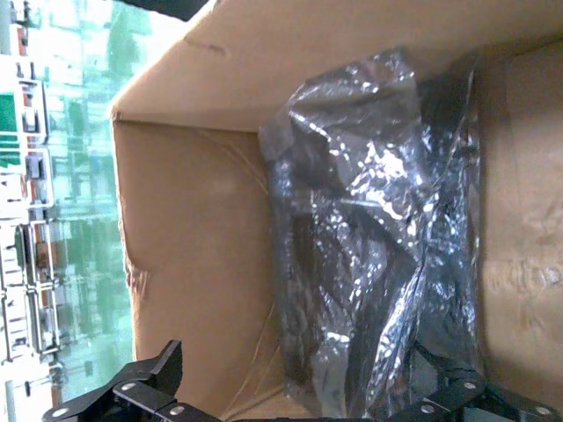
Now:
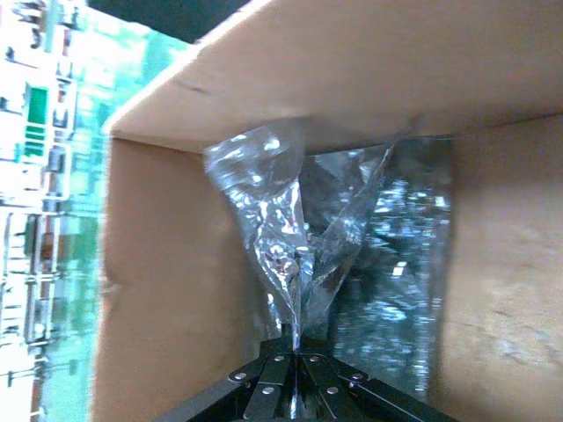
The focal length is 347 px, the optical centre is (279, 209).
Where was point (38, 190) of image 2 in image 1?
[21, 200]
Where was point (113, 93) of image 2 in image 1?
[81, 90]
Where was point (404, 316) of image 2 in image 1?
[443, 261]
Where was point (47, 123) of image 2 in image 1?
[17, 130]
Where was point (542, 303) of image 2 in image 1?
out of view
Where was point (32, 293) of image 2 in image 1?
[35, 303]
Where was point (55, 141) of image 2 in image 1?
[30, 147]
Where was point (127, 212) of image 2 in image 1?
[141, 196]
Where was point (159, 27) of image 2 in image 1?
[136, 1]
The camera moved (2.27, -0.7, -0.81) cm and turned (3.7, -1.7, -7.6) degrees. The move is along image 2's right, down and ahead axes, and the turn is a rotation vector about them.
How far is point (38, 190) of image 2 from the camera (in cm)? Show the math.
Match in image 1: (21, 200)
Lens distortion: small
With the camera's turn undone = (21, 200) rotated by (-3.7, 1.7, 7.6) degrees = (39, 190)
Parallax in x = 39 - 38 = 1 px, too small to triangulate
Depth by eye ≈ 506.9 cm
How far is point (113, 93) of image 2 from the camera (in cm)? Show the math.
Match in image 1: (81, 90)
Lens distortion: small
With the camera's turn undone = (81, 90) rotated by (-3.7, 1.7, 7.6) degrees = (114, 93)
Parallax in x = 114 - 113 = 1 px, too small to triangulate
Depth by eye ≈ 388.0 cm
